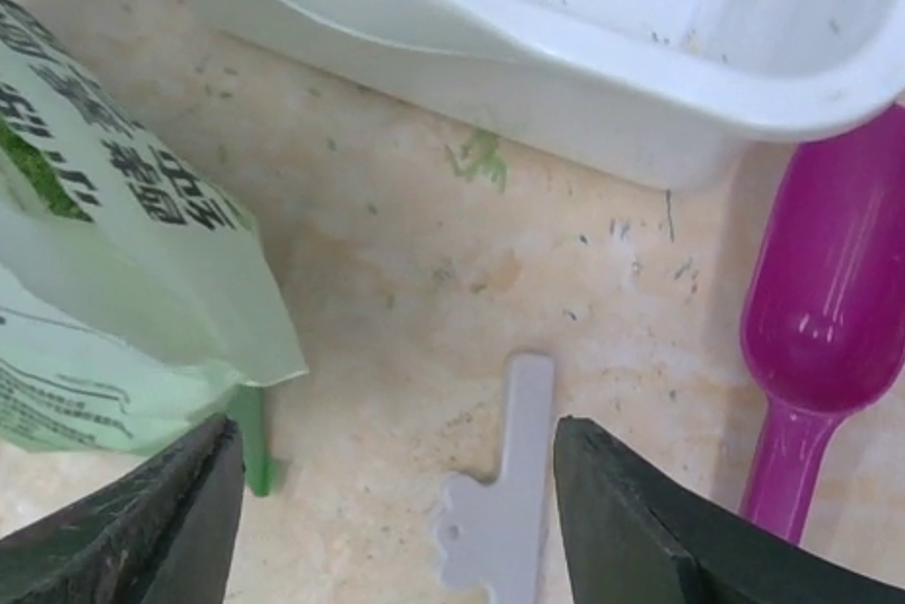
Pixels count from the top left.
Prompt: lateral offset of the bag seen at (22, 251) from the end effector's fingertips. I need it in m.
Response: The off-center distance of the bag seen at (22, 251) from the gripper centerline is 0.07 meters left.

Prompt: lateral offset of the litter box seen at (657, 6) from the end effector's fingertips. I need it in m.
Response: The off-center distance of the litter box seen at (657, 6) from the gripper centerline is 0.11 meters right.

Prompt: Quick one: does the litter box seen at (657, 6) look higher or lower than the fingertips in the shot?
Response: The litter box seen at (657, 6) is higher in the shot.

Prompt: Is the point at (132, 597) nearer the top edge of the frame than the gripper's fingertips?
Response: No.

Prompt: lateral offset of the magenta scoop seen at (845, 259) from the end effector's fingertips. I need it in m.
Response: The off-center distance of the magenta scoop seen at (845, 259) from the gripper centerline is 0.17 meters right.

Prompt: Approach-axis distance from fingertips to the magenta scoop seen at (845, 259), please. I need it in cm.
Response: The forward distance from the fingertips along the tool axis to the magenta scoop seen at (845, 259) is 14 centimeters.

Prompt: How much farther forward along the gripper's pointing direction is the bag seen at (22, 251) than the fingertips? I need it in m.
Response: The approach depth from the fingertips to the bag seen at (22, 251) is about 0.03 meters.

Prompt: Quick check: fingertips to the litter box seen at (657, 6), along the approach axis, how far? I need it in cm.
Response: The along-axis distance from the fingertips to the litter box seen at (657, 6) works out to 27 centimeters.

